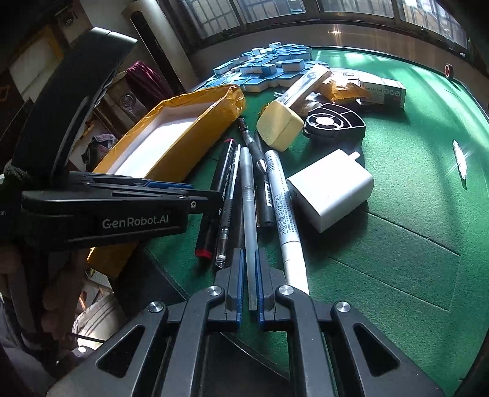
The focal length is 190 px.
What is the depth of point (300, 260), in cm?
11.8
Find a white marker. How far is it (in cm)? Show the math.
Pixel: (282, 207)
Edge pixels: (276, 224), (295, 221)
Span in the image = sqrt((295 - 276)^2 + (224 - 221)^2) = 19 px
Actual span ≈ 1.4 cm
Distance = focal length * actual span / span in the image = 190 * 1.4 / 19 = 14.0 cm
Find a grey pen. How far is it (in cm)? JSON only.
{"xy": [248, 186], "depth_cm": 16.1}
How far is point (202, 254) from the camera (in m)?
0.143
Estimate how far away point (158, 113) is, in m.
0.356
